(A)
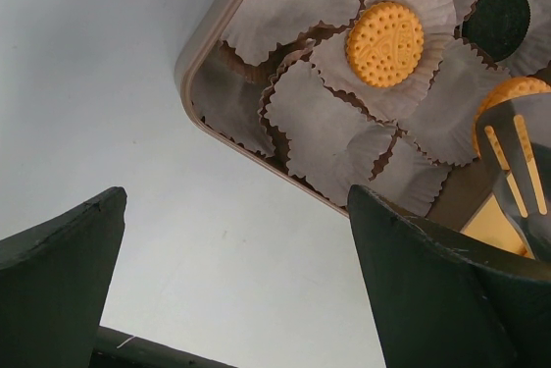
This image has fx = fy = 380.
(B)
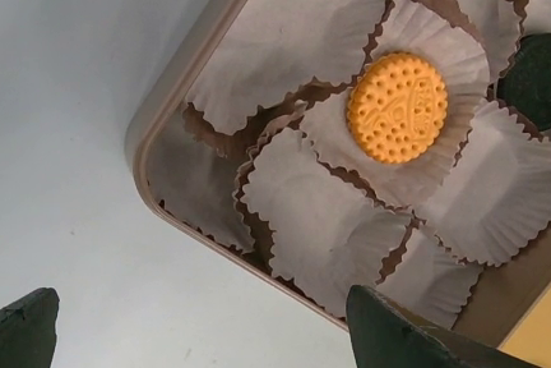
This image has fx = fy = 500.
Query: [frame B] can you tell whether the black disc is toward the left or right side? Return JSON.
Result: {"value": "right"}
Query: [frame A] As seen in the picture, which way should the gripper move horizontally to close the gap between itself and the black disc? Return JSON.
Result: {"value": "right"}
